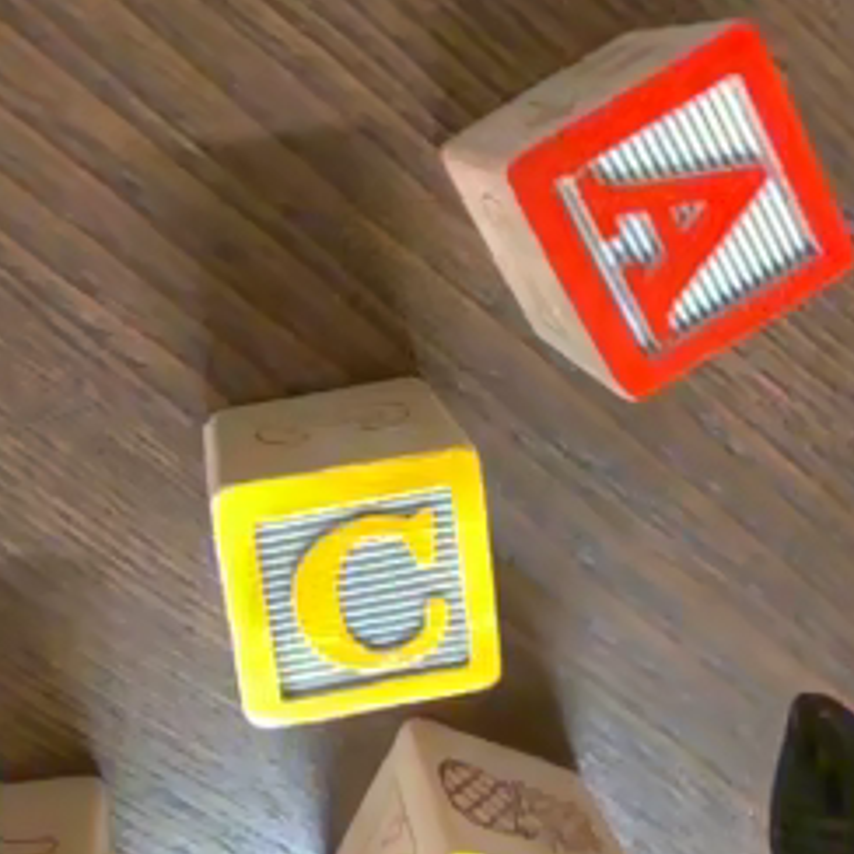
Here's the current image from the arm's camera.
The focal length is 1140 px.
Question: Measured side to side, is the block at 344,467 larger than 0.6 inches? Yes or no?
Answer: yes

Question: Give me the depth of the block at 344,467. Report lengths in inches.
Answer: 4.8 inches

